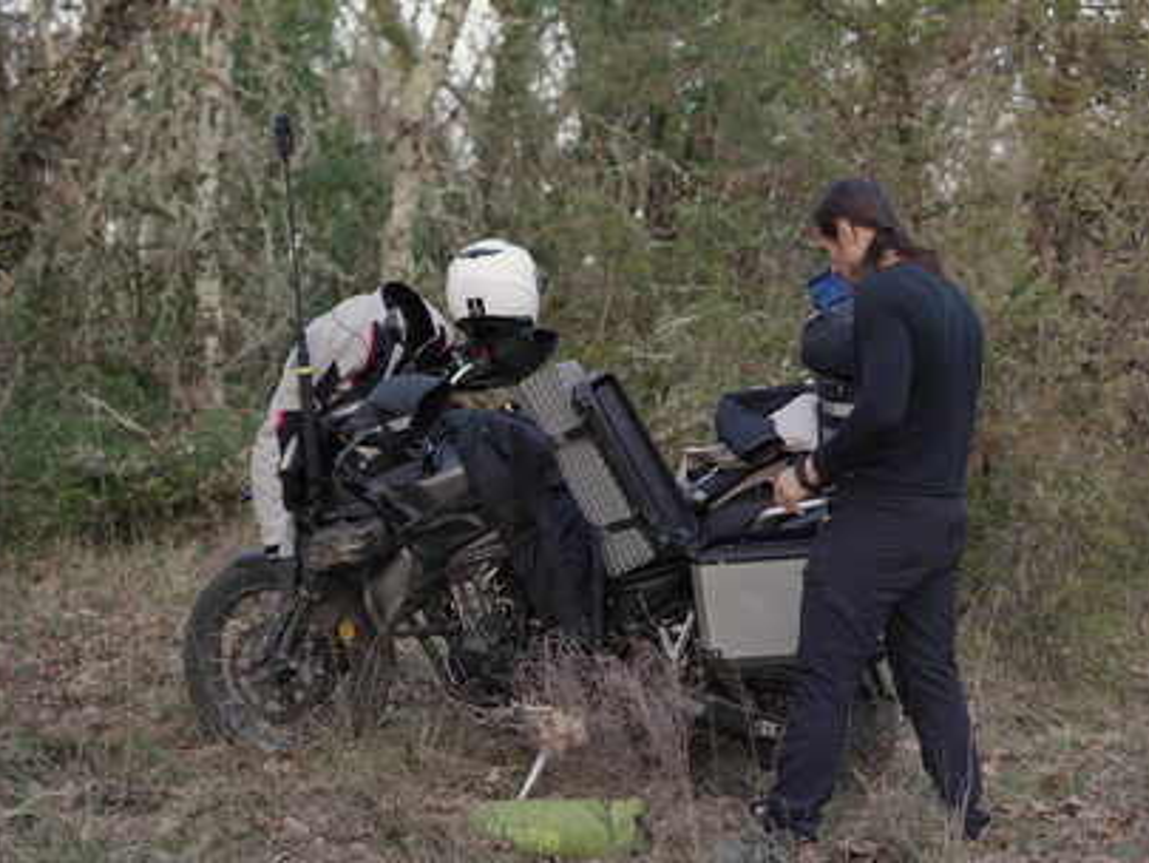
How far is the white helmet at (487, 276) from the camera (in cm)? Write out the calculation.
Edge pixels: (445, 281), (540, 281)
Real size ≈ 29.9 cm
Size in the image = 540 − 445 = 95 px
Focal length ≈ 3530 px
Depth = focal length × real size ÷ size in the image = 3530 × 29.9 ÷ 95 = 1111.0 cm
